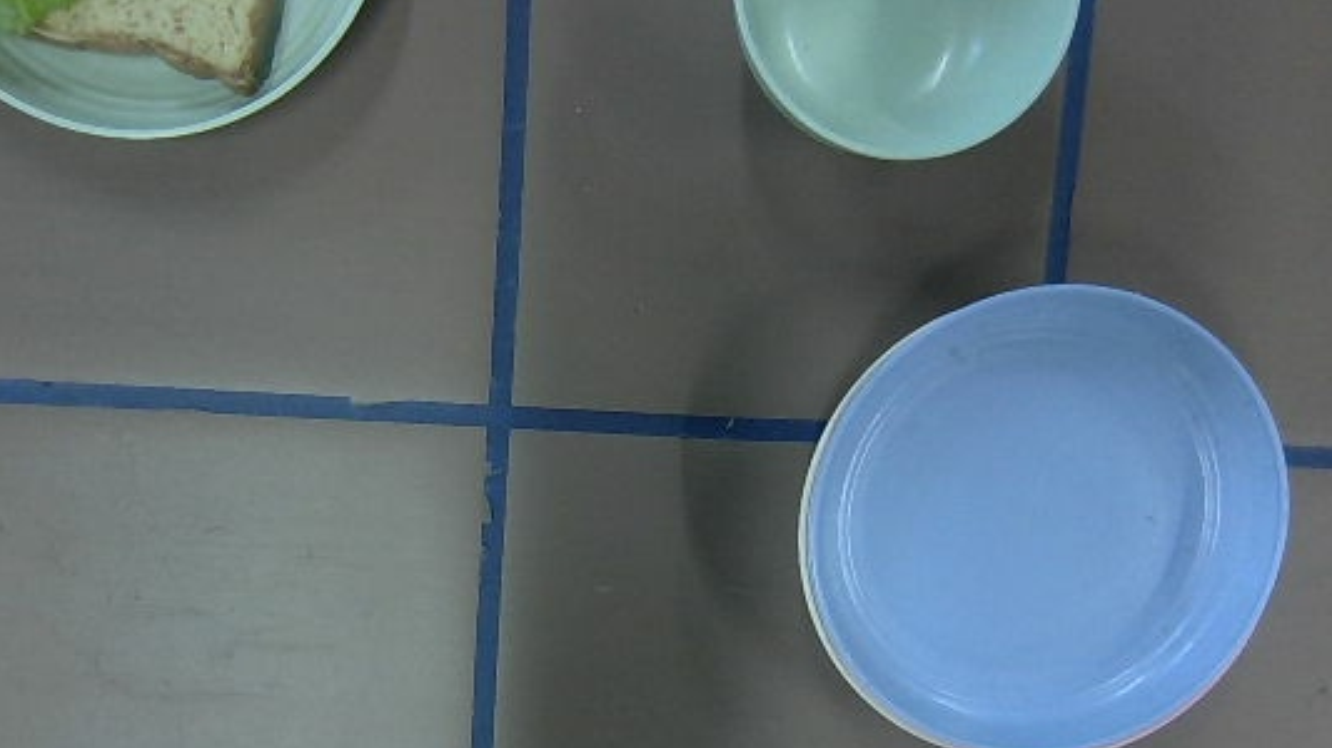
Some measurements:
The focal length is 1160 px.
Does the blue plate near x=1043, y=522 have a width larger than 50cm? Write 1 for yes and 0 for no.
0

